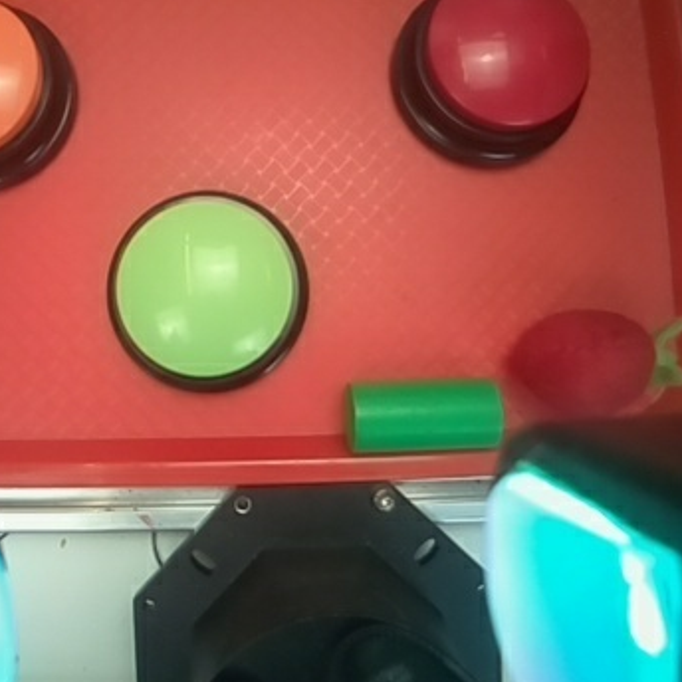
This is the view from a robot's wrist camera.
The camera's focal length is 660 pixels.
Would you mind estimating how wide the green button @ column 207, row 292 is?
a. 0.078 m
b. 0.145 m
a
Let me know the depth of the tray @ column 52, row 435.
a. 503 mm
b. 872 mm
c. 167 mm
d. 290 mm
d
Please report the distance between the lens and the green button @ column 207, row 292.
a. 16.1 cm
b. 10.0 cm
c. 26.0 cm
c
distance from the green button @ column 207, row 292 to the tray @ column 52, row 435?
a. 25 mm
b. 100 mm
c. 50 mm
b
